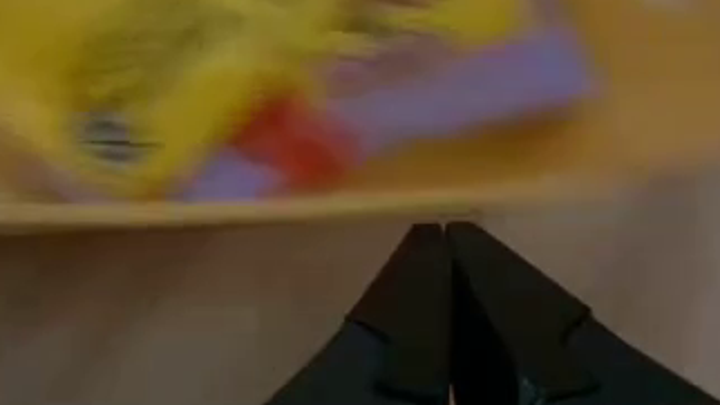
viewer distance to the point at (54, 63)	118 millimeters
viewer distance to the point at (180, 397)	122 millimeters
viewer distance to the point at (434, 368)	66 millimeters
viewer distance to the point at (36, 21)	117 millimeters
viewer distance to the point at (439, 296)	81 millimeters
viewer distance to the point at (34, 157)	120 millimeters
